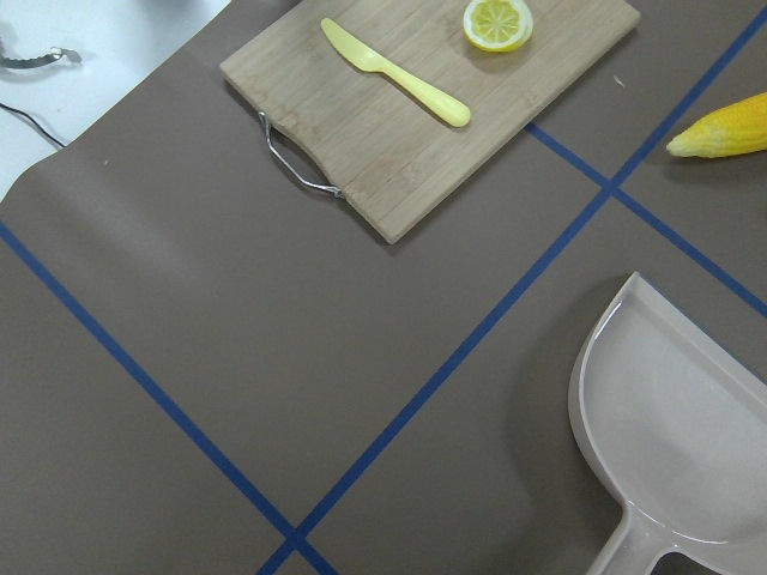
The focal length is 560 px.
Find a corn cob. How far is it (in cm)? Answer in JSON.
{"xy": [734, 131], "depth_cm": 47.4}
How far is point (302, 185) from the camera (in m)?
0.508
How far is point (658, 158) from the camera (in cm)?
51.0
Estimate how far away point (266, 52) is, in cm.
52.8
